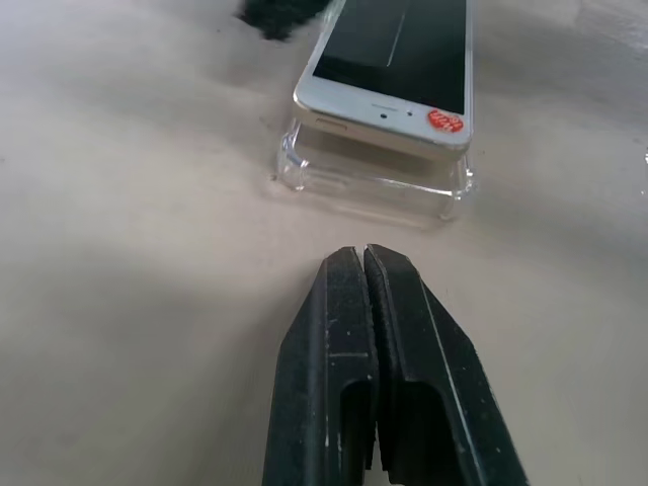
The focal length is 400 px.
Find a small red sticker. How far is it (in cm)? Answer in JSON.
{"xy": [449, 124], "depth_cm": 11.5}
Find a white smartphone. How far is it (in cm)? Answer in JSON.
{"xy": [386, 81], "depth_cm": 12.3}
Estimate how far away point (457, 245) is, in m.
0.113
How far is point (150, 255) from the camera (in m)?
0.097
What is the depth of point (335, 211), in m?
0.114
